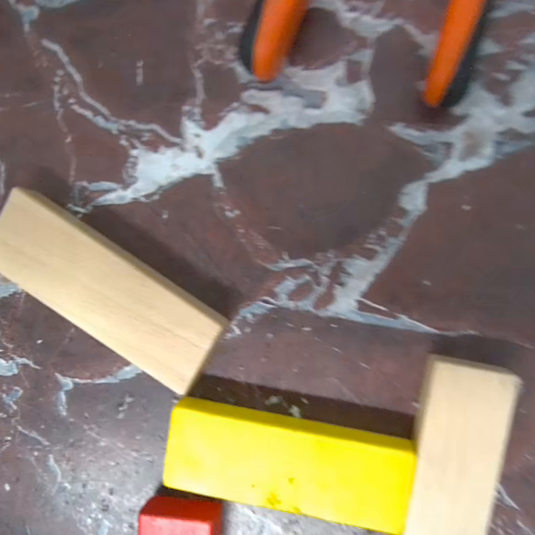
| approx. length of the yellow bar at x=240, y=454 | 9.0 centimeters |
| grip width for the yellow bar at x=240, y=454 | 3.2 centimeters |
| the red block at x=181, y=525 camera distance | 17.3 centimeters |
